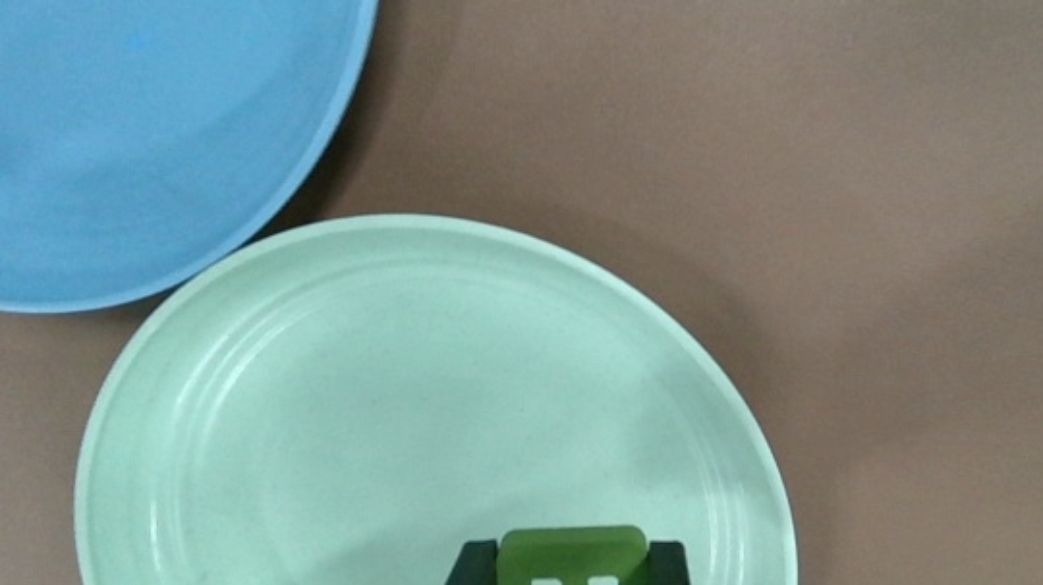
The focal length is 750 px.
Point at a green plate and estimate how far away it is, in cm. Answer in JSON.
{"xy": [375, 390], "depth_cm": 21.4}
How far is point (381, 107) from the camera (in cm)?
20.2
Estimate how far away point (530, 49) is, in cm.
19.6
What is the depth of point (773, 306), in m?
0.21
